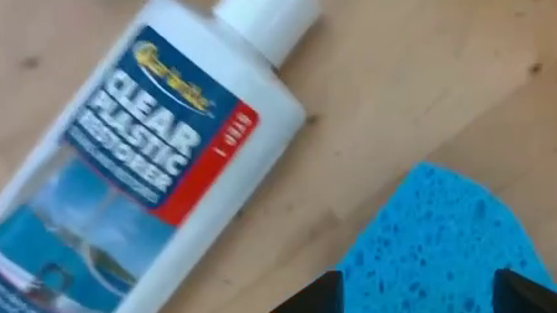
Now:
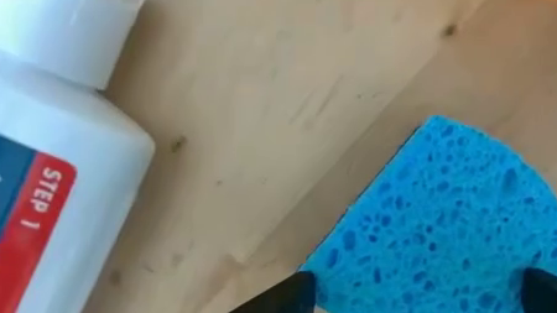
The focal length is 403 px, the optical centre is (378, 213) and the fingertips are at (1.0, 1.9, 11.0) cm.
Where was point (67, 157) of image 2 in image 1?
[256, 108]
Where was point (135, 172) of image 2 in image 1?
[290, 131]
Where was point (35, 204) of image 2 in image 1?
[227, 138]
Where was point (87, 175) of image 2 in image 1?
[264, 124]
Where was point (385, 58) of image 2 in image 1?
[482, 82]
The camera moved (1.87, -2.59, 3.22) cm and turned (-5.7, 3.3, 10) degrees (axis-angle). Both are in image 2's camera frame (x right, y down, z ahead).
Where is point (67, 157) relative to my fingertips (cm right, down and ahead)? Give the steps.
Same point in image 1: (256, 108)
Lens distortion: small
Without the rotation = (256, 108) rotated by (5.7, -3.3, -10) degrees = (205, 88)
Parallax in x = 205 - 67 = 138 px
Pixels from centre = 205 - 378 = -173 px
Depth = (focal length * move right - pixels from centre * move ahead) / parallax = (403 * 1.87 - (-173) * 3.22) / 138 = (753.61 - (-557.06)) / 138 = 1310.67 / 138 = 9.5 cm
Right of the camera = (x - centre x) * depth / focal length = (67 - 378) * 9.5 / 403 = -7.3 cm
Down from the camera = (y - centre y) * depth / focal length = (157 - 213) * 9.5 / 403 = -1.3 cm
From the fingertips = (right, down, depth) - fingertips = (-7.3, -1.3, 9.5) - (1.0, 1.9, 11.0) = (-8.3, -3.2, -1.5) cm
Between the fingers? no
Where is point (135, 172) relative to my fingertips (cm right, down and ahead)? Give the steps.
Same point in image 1: (290, 131)
Lens distortion: small
Without the rotation = (290, 131) rotated by (5.7, -3.3, -10) degrees = (246, 106)
Parallax in x = 246 - 135 = 111 px
Pixels from centre = 246 - 378 = -132 px
Depth = (focal length * move right - pixels from centre * move ahead) / parallax = (403 * 1.87 - (-132) * 3.22) / 111 = (753.61 - (-425.04)) / 111 = 1178.65 / 111 = 10.6 cm
Right of the camera = (x - centre x) * depth / focal length = (135 - 378) * 10.6 / 403 = -6.4 cm
Down from the camera = (y - centre y) * depth / focal length = (172 - 213) * 10.6 / 403 = -1.1 cm
From the fingertips = (right, down, depth) - fingertips = (-6.4, -1.1, 10.6) - (1.0, 1.9, 11.0) = (-7.4, -3.0, -0.4) cm
Between the fingers? no
